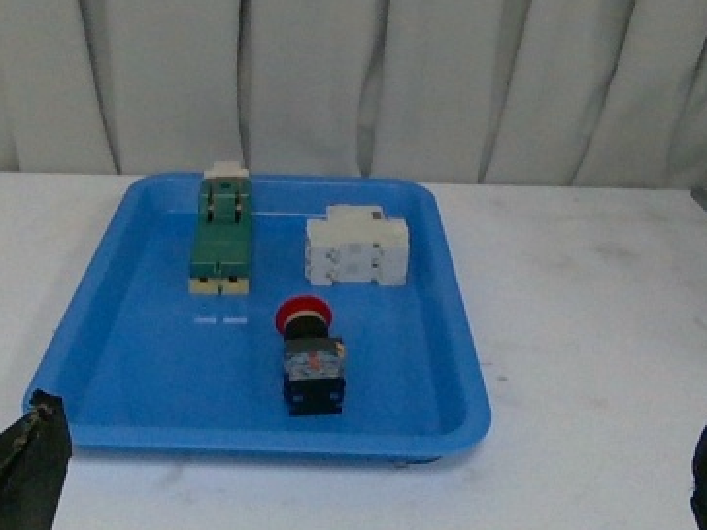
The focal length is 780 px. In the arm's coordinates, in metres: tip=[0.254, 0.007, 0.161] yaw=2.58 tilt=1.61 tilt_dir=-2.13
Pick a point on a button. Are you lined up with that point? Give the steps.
Button: pixel (311, 350)
Going straight down, the gripper lands: below the picture
Gap right in the picture: about 0.005 m
Gap up in the picture: about 0.311 m
Picture right, in the arm's axes = (cos(yaw), sin(yaw)) = (cos(2.58), sin(2.58)) = (-0.846, 0.533)
Picture up, in the arm's axes = (-sin(yaw), cos(yaw)) = (-0.533, -0.846)
Move = gap right * picture right + gap up * picture up = 0.005 * (-0.846, 0.533) + 0.311 * (-0.533, -0.846) = (-0.170, -0.260) m
Goal = tip + move = (0.254, 0.007) + (-0.170, -0.260) = (0.084, -0.253) m
Distance to move = sqrt((-0.170)^2 + (-0.260)^2) = 0.311 m
Lined up (within 0.02 m)? 0.311 >= 0.02, so no
